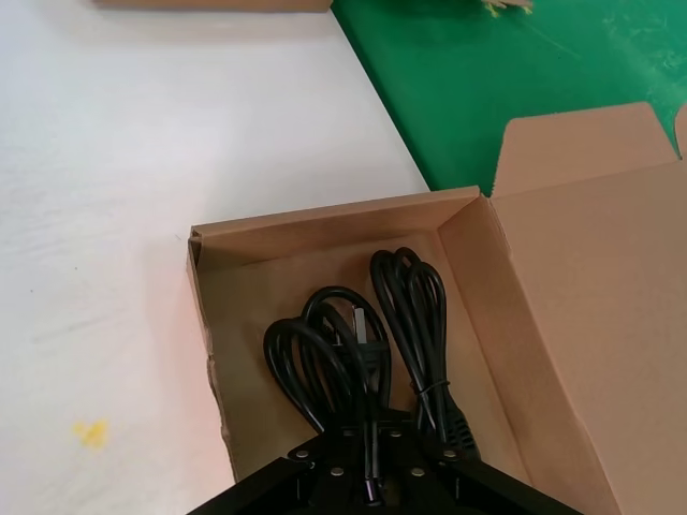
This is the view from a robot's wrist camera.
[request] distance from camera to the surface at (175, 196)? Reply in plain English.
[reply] The depth is 24.3 centimetres.
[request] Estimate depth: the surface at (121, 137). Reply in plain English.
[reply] Somewhere near 24.3 centimetres.
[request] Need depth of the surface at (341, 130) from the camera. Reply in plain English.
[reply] 30.5 centimetres, roughly.
